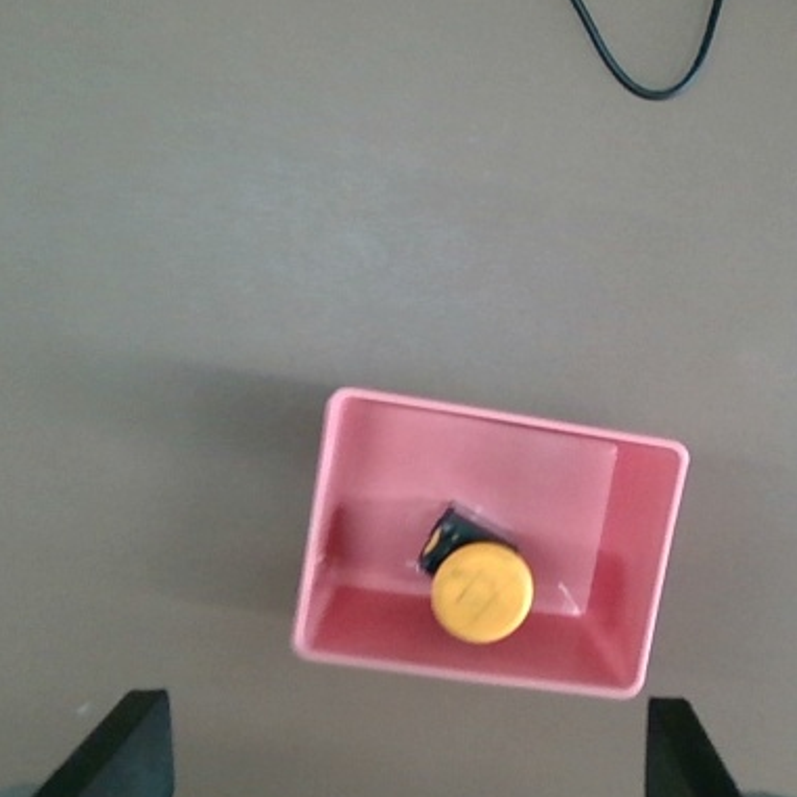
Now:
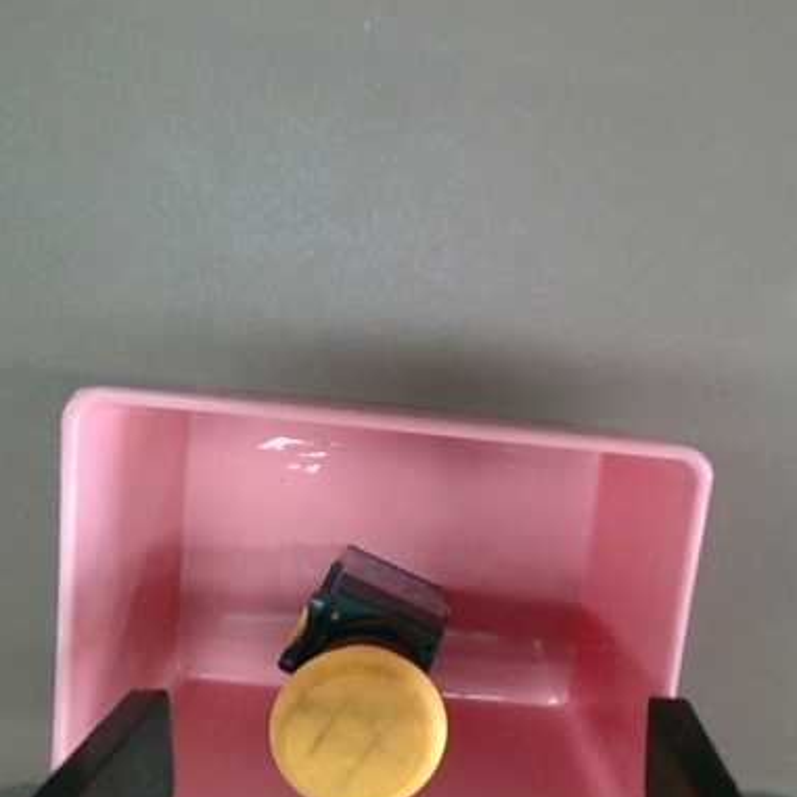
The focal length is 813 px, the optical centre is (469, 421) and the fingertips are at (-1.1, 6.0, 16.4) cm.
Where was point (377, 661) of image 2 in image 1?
[497, 549]
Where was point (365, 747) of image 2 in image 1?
[487, 600]
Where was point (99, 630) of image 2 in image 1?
[321, 539]
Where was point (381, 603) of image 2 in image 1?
[482, 530]
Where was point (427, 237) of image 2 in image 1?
[515, 306]
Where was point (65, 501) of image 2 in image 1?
[324, 455]
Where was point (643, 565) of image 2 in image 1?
[641, 518]
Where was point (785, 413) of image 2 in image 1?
[735, 431]
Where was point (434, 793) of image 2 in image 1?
[513, 643]
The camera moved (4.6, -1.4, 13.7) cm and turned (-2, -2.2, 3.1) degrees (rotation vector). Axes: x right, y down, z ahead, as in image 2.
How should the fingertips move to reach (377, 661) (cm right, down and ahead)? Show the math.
In image 1: (497, 549)
Lens distortion: small
Without the rotation = (497, 549) rotated by (2, 2.2, -3.1) degrees = (534, 518)
Parallax in x = 534 - 377 = 157 px
Pixels from centre = 534 - 469 = 65 px
Depth = (focal length · move right - pixels from centre · move ahead) / parallax = (813 · 4.6 - 65 · 13.7) / 157 = (3739.8 - 890.5) / 157 = 2849.3 / 157 = 18.1 cm
Right of the camera = (x - centre x) · depth / focal length = (377 - 469) · 18.1 / 813 = -2.0 cm
Down from the camera = (y - centre y) · depth / focal length = (661 - 421) · 18.1 / 813 = 5.3 cm
From the fingertips = (right, down, depth) - fingertips = (-2.0, 5.3, 18.1) - (-1.1, 6.0, 16.4) = (-0.9, -0.7, 1.7) cm
Between the fingers? no
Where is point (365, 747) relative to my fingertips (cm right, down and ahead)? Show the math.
In image 1: (487, 600)
Lens distortion: small
Without the rotation = (487, 600) rotated by (2, 2.2, -3.1) degrees = (527, 569)
Parallax in y = 569 - 747 = -178 px
Pixels from centre = 569 - 421 = 148 px
Depth = (focal length · move down - pixels from centre · move ahead) / parallax = (813 · (-1.4) - 148 · 13.7) / (-178) = (-1138.2 - 2027.6) / (-178) = -3165.8 / (-178) = 17.8 cm
Right of the camera = (x - centre x) · depth / focal length = (365 - 469) · 17.8 / 813 = -2.3 cm
Down from the camera = (y - centre y) · depth / focal length = (747 - 421) · 17.8 / 813 = 7.1 cm
From the fingertips = (right, down, depth) - fingertips = (-2.3, 7.1, 17.8) - (-1.1, 6.0, 16.4) = (-1.2, 1.1, 1.4) cm
Between the fingers? maybe
